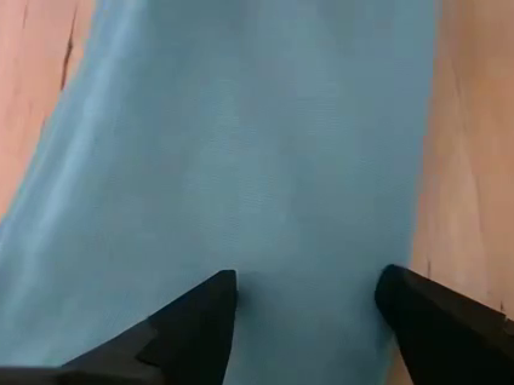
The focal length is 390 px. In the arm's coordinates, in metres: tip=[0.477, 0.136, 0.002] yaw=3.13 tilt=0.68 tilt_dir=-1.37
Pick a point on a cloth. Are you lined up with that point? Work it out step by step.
Cloth: at (227, 156)
Going straight down, the gripper lands at: (316, 290)
Gap right in the image ≈ -0.026 m
Gap up in the image ≈ 0.042 m
Image right, in the arm's axes = (cos(yaw), sin(yaw)) = (cos(3.13), sin(3.13)) = (-1.000, 0.012)
Image up, in the arm's axes = (-sin(yaw), cos(yaw)) = (-0.012, -1.000)
Move = gap right · image right + gap up · image up = -0.026 · (-1.000, 0.012) + 0.042 · (-0.012, -1.000) = (0.025, -0.042) m
New position = tip + move = (0.477, 0.136) + (0.025, -0.042) = (0.502, 0.094) m
Distance to move = √(0.025² + (-0.042)²) = 0.049 m
Lined up (within 0.02 m)? 0.049 ≥ 0.02, so no
